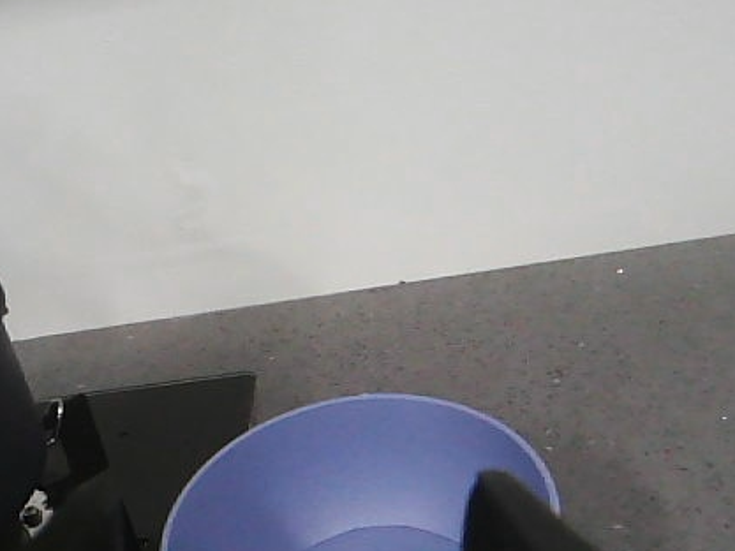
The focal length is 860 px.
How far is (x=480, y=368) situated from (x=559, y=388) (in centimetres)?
5.0

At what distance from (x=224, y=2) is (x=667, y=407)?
35.8 centimetres

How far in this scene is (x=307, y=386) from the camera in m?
0.540

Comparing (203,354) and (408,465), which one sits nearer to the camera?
(408,465)

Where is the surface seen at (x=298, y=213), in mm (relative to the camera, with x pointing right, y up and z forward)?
(-50, 45, 622)

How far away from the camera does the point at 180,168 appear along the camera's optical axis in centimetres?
60.1

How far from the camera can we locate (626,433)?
456 millimetres

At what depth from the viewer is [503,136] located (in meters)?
0.602

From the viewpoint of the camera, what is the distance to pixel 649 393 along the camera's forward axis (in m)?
0.484

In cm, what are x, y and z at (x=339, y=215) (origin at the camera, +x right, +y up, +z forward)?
(-2.1, 4.3, 62.5)

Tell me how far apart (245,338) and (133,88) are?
0.615 ft

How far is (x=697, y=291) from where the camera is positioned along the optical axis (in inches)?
22.57

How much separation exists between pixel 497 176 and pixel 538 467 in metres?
0.316

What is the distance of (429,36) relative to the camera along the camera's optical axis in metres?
0.568

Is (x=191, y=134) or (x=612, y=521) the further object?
(x=191, y=134)

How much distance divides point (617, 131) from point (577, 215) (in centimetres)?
6.5

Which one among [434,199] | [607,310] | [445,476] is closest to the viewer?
[445,476]

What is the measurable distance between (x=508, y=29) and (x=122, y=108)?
260 mm

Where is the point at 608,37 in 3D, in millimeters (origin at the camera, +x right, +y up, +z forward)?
(153, 151, 574)

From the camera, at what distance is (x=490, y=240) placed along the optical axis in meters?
0.639

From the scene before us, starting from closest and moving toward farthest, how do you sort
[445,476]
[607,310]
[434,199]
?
[445,476] → [607,310] → [434,199]

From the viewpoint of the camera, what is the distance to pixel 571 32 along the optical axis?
57.2cm

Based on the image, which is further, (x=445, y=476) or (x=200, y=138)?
(x=200, y=138)
